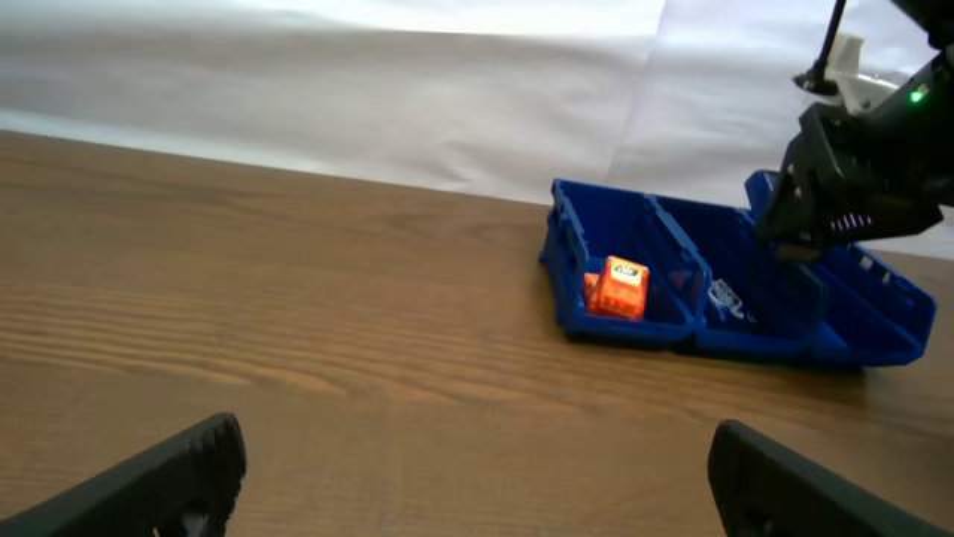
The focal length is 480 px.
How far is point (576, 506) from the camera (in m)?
0.272
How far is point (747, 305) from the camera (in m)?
0.450
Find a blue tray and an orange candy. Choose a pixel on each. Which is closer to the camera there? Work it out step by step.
Blue tray: at (842, 313), depth ≈ 45.8 cm
Orange candy: at (617, 299), depth ≈ 38.5 cm
Depths: 38.5 < 45.8
Answer: orange candy
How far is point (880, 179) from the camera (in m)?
0.284
